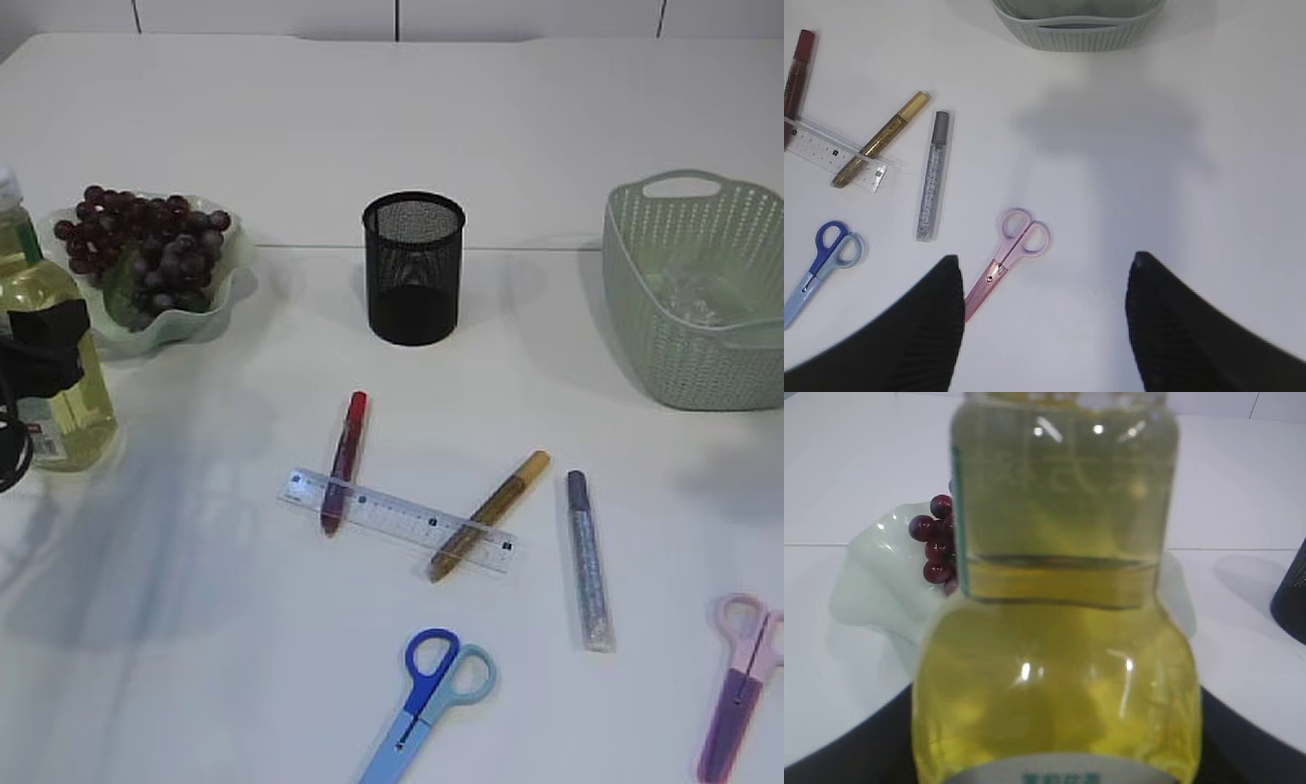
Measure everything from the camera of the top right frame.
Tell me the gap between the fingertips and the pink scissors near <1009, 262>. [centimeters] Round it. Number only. 27
